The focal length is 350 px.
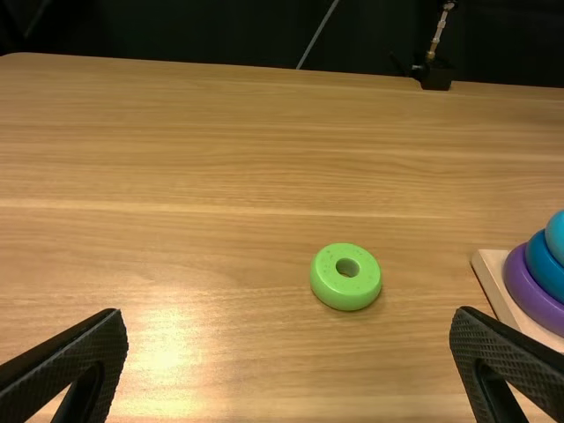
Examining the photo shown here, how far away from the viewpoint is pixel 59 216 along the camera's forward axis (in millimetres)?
289

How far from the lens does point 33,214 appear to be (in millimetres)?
288

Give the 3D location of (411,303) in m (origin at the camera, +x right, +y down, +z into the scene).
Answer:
(0.093, 0.069, 0.252)

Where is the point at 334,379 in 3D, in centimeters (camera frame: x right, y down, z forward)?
(3.0, 10.2, 20.7)

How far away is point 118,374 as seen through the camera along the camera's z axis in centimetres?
7.8

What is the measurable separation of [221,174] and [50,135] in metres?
0.204

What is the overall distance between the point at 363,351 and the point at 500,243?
17.6 centimetres

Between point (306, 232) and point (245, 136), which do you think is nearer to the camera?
point (306, 232)

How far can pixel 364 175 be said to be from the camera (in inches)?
14.44

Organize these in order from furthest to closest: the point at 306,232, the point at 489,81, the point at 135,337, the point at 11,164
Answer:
the point at 489,81
the point at 11,164
the point at 306,232
the point at 135,337

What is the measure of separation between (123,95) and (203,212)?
264mm

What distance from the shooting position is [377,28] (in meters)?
0.612

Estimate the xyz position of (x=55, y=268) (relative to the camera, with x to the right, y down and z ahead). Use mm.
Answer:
(-168, 43, 250)

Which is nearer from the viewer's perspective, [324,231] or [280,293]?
[280,293]

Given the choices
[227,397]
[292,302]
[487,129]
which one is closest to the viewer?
[227,397]

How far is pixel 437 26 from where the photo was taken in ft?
1.785

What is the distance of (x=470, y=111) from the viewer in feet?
1.672

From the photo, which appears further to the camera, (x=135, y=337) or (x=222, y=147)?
(x=222, y=147)

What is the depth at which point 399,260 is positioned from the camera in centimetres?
28.2

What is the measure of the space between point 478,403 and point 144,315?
20.9 centimetres

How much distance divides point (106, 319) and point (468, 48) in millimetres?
797

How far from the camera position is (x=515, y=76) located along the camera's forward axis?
0.702 metres

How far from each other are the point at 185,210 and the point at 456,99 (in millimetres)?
462
